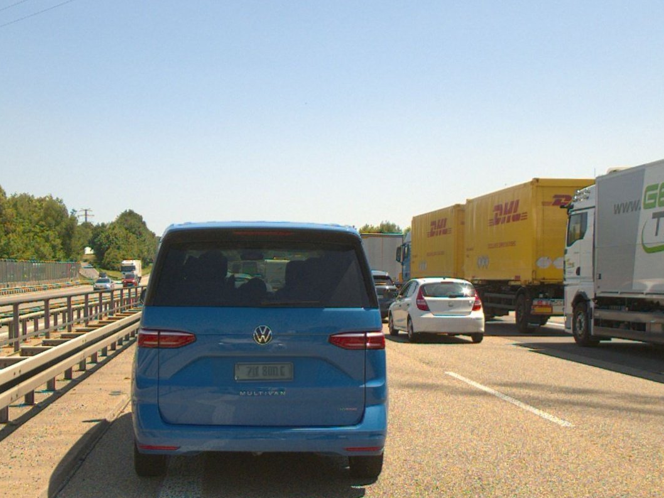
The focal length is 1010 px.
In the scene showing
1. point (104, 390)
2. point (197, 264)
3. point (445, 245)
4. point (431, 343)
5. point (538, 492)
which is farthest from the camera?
point (445, 245)

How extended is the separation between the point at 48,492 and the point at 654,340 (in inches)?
612

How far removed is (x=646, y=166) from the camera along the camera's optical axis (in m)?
20.4

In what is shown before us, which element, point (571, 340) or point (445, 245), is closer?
point (571, 340)

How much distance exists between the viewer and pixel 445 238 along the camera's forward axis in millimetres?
38237

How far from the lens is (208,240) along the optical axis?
7076 mm

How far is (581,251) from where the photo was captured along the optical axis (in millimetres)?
23962

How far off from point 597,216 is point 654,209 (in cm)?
282

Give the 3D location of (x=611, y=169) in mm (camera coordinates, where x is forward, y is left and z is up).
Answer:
(23315, -6224, 1698)

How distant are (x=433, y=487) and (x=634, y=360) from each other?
12819mm

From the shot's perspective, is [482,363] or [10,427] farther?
[482,363]

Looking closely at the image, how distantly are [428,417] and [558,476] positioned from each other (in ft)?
10.7

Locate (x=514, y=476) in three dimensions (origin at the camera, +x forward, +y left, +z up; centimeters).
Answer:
(791, -140, -167)

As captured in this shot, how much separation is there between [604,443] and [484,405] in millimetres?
2707

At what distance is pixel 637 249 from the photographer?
67.7 ft

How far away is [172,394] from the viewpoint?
6.94 metres

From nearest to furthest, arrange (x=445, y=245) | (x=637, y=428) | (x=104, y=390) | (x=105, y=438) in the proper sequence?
(x=105, y=438) < (x=637, y=428) < (x=104, y=390) < (x=445, y=245)

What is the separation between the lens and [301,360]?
23.1 ft

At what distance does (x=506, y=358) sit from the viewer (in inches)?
767

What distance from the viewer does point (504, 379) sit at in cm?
1541

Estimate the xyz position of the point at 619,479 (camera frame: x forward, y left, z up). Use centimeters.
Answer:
(785, -216, -166)

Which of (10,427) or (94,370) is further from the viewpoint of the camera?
(94,370)

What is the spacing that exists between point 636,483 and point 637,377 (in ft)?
28.7
